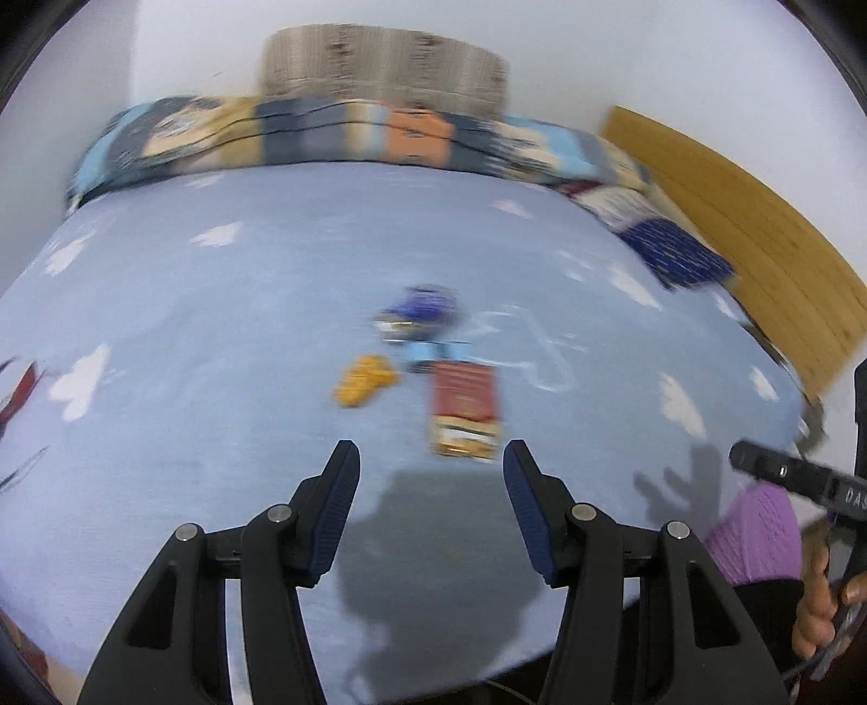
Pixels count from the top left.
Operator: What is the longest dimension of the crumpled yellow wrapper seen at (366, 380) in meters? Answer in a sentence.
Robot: Lengthwise, the crumpled yellow wrapper seen at (366, 380) comes in at around 0.05 m.
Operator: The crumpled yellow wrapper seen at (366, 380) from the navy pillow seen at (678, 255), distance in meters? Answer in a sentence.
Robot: A straight line from the crumpled yellow wrapper seen at (366, 380) to the navy pillow would be 0.80 m long.
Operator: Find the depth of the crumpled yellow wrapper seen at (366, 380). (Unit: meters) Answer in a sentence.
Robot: The crumpled yellow wrapper seen at (366, 380) has a depth from the camera of 0.26 m.
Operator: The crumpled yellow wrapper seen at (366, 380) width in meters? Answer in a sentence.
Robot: In reality, the crumpled yellow wrapper seen at (366, 380) is 0.03 m wide.
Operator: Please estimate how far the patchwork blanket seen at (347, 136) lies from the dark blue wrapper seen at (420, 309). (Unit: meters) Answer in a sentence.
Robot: Going straight from the patchwork blanket to the dark blue wrapper seen at (420, 309) covers 0.60 m.
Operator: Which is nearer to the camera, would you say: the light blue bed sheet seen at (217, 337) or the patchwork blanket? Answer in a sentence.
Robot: The light blue bed sheet and the patchwork blanket differ in depth, and the closer of them is the light blue bed sheet.
